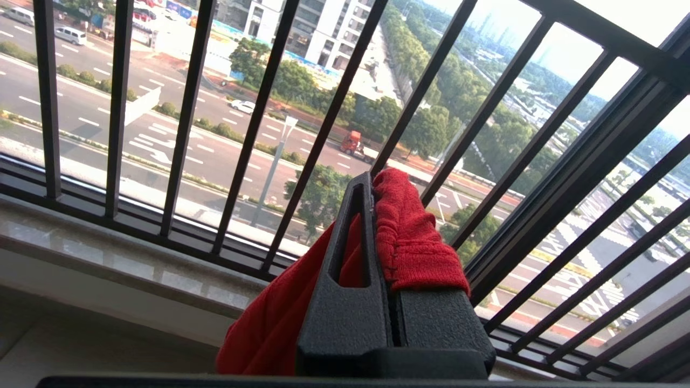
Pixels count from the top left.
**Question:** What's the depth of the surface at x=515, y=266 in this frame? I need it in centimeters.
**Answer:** It's about 82.1 cm away.

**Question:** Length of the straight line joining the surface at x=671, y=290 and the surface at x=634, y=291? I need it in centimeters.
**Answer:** Roughly 9.9 cm.

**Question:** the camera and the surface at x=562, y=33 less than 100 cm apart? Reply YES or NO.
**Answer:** YES

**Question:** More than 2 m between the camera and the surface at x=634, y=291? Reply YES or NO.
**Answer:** NO

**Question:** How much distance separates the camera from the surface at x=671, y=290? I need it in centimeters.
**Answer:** Roughly 91.0 cm.

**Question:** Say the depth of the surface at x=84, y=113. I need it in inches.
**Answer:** That's 27.8 in.

